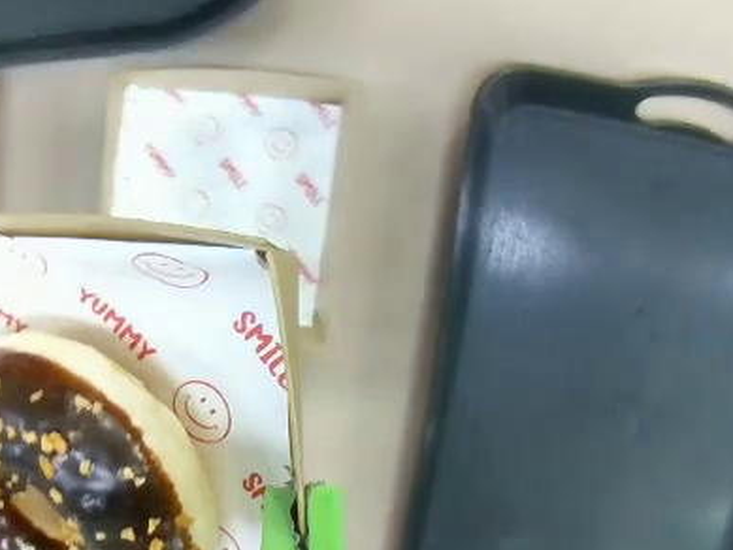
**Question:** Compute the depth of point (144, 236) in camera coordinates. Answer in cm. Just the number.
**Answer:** 13.3

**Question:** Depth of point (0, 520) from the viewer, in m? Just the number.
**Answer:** 0.150

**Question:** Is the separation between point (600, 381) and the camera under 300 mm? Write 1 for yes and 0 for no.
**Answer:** 0

